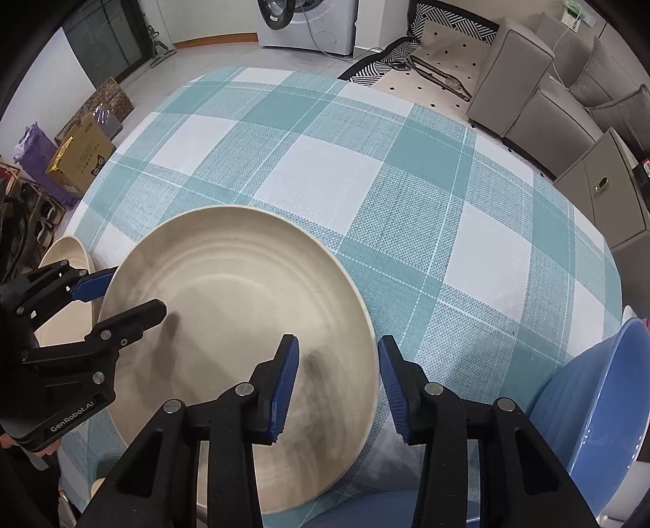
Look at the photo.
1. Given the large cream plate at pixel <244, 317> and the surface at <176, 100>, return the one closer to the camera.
large cream plate at pixel <244, 317>
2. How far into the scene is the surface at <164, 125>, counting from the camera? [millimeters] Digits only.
200
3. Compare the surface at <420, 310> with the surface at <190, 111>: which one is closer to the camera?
surface at <420, 310>
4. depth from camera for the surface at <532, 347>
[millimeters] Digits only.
147
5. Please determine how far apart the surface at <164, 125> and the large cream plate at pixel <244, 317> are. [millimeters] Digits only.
262
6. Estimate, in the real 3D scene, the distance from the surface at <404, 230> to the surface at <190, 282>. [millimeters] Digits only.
153
